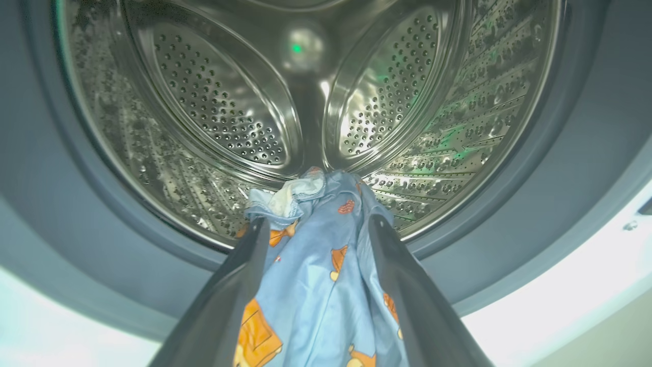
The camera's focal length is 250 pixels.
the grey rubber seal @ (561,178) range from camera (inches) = 6.0
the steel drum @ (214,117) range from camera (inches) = 14.7
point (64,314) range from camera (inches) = 4.4
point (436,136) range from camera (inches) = 15.8
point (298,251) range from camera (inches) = 7.8
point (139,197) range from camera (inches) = 6.1
